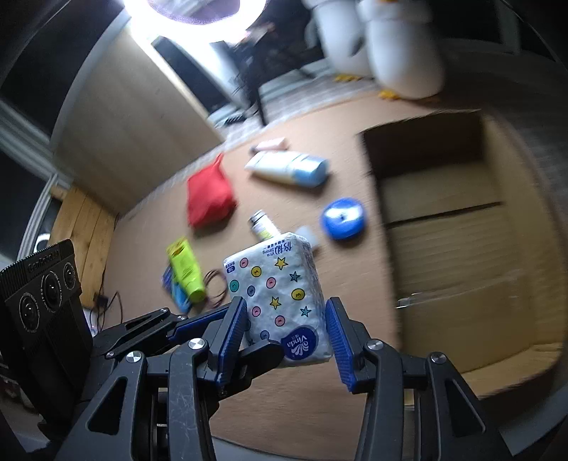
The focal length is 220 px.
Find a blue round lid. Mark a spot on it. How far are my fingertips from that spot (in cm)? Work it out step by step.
Where the fingertips would meet: at (287, 306), depth ≈ 12.9 cm
Blue round lid: at (344, 216), depth ≈ 23.1 cm
Forward = object depth - fingertip depth = 23.1 - 12.9 = 10.2 cm
Right of the fingertips ≈ 6.3 cm
Down from the fingertips ≈ -6.8 cm
Distance = √(forward² + right² + down²) = √(10.2² + 6.3² + (-6.8)²) = 13.8 cm
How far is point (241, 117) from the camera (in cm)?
46.0
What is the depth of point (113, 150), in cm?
43.8
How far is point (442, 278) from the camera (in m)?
0.168
